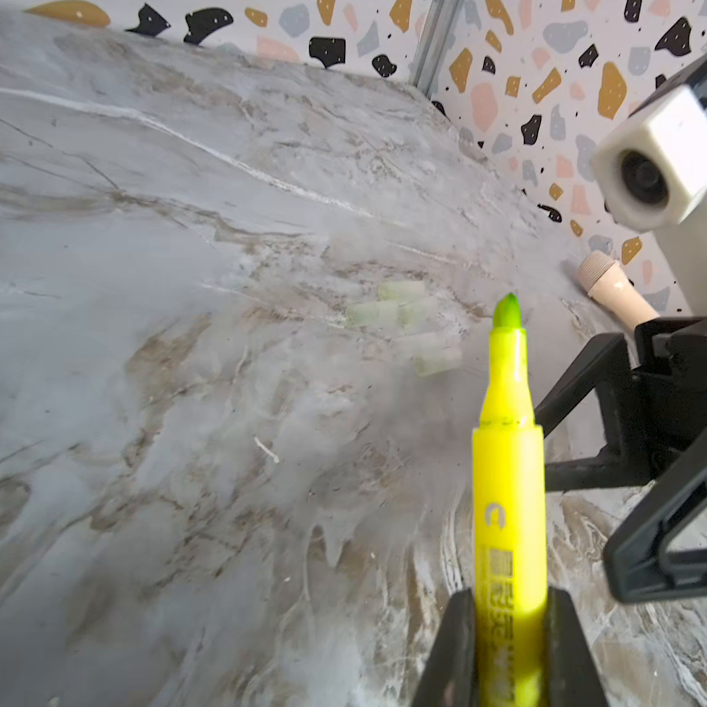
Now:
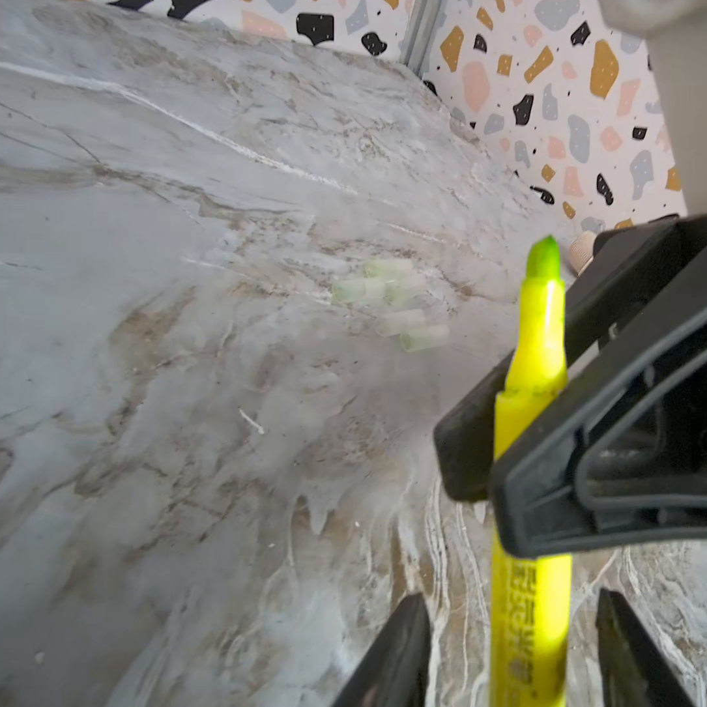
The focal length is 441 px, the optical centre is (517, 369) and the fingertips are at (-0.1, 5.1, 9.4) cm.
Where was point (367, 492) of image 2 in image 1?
[382, 522]
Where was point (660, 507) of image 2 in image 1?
out of view
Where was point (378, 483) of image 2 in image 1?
[393, 512]
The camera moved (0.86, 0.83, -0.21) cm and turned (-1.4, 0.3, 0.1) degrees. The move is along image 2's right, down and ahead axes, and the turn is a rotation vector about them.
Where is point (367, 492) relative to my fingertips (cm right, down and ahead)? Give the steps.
Same point in image 1: (382, 522)
Lens distortion: small, but non-square pixels can throw off triangulation
Estimated depth ≈ 24.6 cm
Right of the camera ≈ -8.4 cm
Down from the camera ≈ 6.4 cm
Offset = (right, down, depth) - fingertips = (-8.4, 6.4, 24.6) - (-0.1, 5.1, 9.4) = (-8.3, 1.3, 15.2) cm
Between the fingers? no
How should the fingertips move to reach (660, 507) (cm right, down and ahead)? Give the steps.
Same point in image 1: out of view, so can't triangulate
Estimated depth ≈ 8.8 cm
Right of the camera ≈ 2.9 cm
Down from the camera ≈ 2.6 cm
Offset = (right, down, depth) - fingertips = (2.9, 2.6, 8.8) - (-0.1, 5.1, 9.4) = (3.0, -2.5, -0.6) cm
Between the fingers? no
